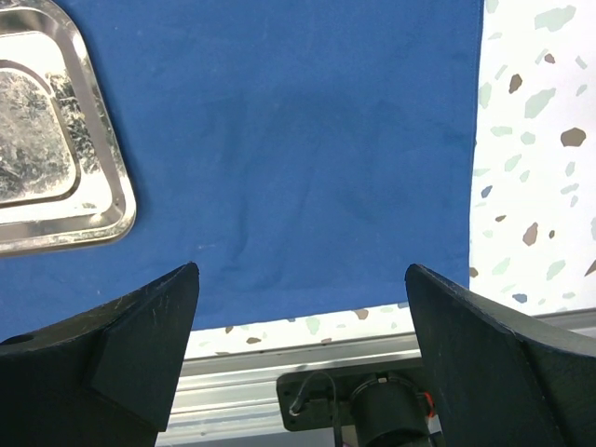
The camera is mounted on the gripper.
the shiny steel tray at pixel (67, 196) side relative to gripper (left/right): left
